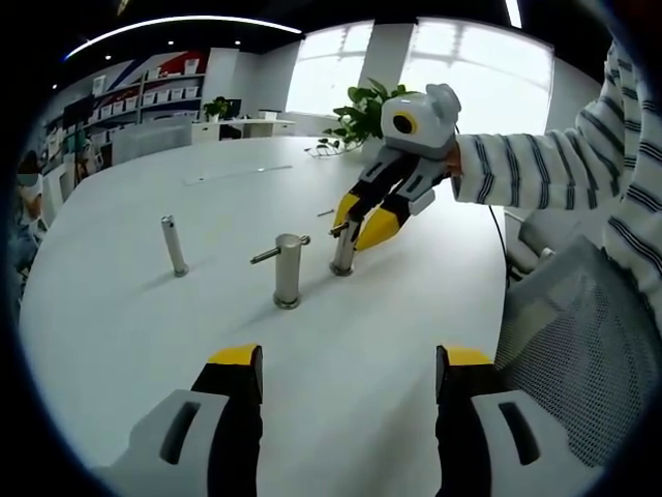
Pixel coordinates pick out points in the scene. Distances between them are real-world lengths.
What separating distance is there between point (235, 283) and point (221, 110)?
3.39 meters

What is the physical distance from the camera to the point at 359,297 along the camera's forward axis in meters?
0.21

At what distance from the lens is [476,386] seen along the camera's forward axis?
6.3 centimetres

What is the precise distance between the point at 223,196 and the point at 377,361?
35.8 cm

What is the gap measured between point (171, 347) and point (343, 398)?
0.14m

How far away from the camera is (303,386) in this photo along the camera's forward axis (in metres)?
0.13

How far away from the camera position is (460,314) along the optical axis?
0.22m

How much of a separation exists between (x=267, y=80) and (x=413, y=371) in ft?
17.76

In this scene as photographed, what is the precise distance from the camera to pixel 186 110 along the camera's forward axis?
3.02m

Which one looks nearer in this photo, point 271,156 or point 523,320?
point 523,320

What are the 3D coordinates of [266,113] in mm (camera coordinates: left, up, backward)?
(1364, 2419, -3079)

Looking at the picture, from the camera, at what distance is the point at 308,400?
122mm

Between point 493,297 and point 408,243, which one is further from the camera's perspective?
point 408,243

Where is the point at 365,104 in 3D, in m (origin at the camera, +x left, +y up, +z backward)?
(-0.085, 0.609, -0.749)

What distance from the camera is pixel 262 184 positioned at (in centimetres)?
41.5

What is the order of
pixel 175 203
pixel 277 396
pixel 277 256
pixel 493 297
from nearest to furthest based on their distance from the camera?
pixel 277 396 < pixel 277 256 < pixel 493 297 < pixel 175 203

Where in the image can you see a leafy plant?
(362,104)

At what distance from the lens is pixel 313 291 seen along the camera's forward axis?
0.685 feet
